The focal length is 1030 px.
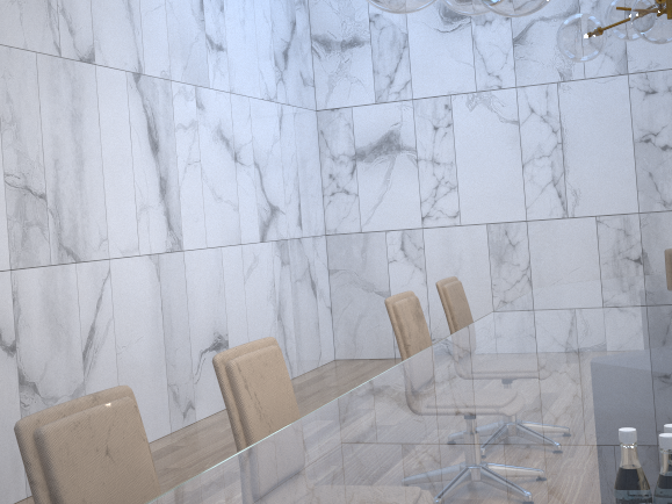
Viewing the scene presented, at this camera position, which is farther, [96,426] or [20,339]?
[20,339]

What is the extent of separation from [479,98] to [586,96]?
0.98 m

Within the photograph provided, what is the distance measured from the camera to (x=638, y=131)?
9255mm

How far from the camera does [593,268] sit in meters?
9.45

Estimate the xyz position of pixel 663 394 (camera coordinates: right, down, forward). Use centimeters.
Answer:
(91, 39, 292)

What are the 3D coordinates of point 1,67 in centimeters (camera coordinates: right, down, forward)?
(-185, -102, 562)

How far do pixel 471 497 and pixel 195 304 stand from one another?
5757 millimetres

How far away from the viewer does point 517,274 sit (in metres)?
9.69

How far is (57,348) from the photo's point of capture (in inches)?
235

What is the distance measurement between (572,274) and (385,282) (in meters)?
1.79

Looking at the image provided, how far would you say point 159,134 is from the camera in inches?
285

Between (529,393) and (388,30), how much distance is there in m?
7.36

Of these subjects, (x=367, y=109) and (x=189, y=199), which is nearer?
(x=189, y=199)

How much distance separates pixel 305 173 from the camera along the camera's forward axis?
9897mm

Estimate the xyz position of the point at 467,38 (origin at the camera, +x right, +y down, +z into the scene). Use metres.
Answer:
(1.24, -2.02, 9.72)

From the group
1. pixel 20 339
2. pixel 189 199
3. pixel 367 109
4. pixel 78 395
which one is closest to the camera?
pixel 20 339

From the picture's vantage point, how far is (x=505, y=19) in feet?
31.5

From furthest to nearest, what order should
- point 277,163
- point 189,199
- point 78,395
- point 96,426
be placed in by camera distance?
point 277,163, point 189,199, point 78,395, point 96,426

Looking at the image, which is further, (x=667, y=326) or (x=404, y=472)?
(x=667, y=326)

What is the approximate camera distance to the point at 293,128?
9.66 m

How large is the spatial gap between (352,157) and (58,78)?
14.6 feet

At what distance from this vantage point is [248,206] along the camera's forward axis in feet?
28.2

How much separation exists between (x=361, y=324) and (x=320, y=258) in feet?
2.53
